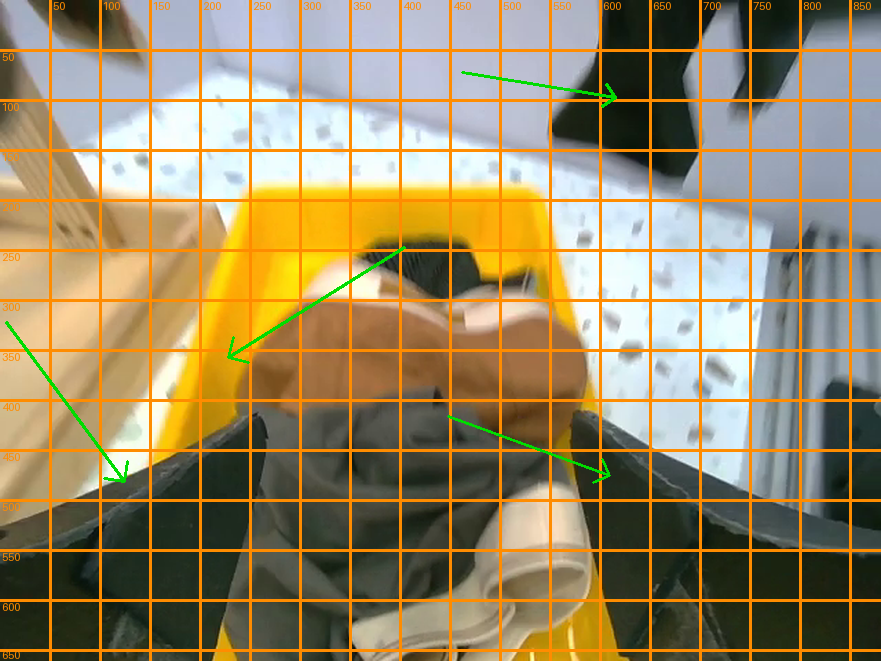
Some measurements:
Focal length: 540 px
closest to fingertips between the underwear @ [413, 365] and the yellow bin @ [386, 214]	the underwear
